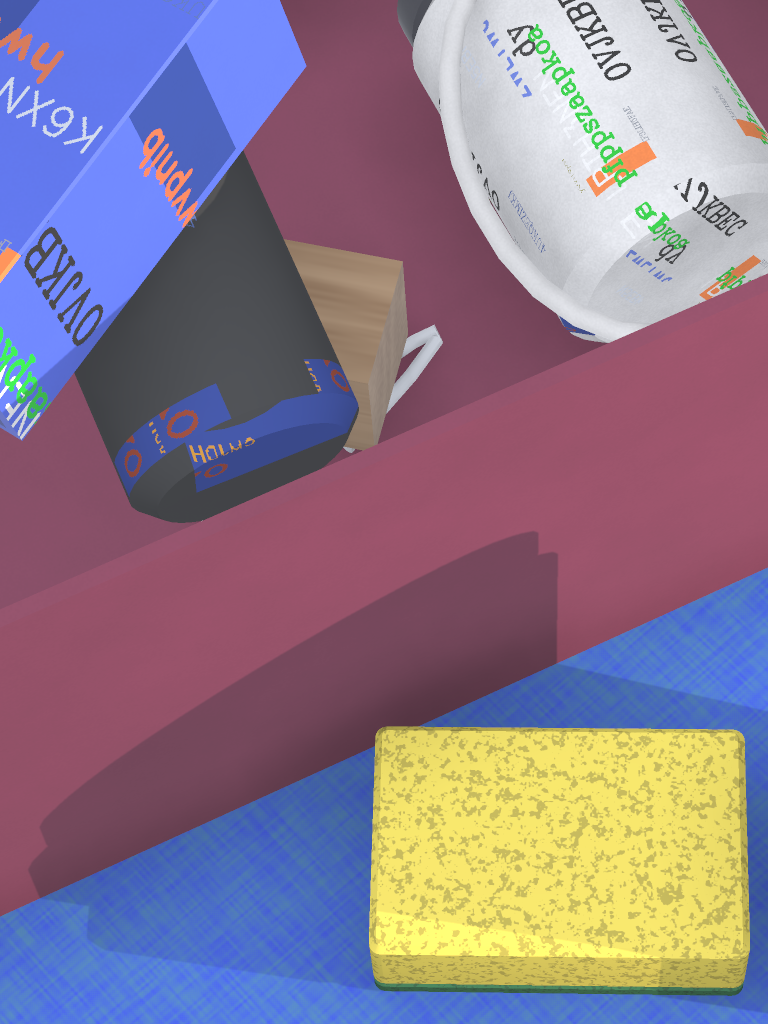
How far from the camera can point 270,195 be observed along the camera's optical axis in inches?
38.96

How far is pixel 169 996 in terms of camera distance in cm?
87.3

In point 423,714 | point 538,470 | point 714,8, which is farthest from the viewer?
point 714,8

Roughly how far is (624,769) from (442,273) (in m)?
0.192

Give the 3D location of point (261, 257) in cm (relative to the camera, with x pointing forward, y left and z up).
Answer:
(85.5, 3.4, 7.1)

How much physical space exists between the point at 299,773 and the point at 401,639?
0.226ft

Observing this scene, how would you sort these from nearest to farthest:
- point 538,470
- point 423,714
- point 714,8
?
point 538,470 < point 423,714 < point 714,8

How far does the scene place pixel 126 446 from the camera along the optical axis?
2.780ft

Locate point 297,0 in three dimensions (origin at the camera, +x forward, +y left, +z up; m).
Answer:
(1.024, 0.029, 0.170)

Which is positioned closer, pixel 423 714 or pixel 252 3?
pixel 252 3

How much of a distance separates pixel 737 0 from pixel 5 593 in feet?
1.027

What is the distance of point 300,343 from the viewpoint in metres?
0.848

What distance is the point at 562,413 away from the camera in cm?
77.8

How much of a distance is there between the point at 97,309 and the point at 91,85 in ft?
0.205

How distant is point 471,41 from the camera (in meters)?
0.925

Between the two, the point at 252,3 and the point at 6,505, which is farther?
the point at 6,505

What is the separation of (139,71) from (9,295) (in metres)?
0.067

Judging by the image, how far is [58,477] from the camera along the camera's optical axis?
3.105 feet

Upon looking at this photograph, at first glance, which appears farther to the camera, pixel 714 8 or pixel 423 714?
pixel 714 8

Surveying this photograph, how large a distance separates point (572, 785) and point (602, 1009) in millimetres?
64

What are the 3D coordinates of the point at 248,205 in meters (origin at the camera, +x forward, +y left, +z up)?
(0.863, 0.038, 0.086)

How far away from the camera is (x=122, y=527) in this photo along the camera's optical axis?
938 mm

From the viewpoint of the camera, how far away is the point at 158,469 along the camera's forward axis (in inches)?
33.08
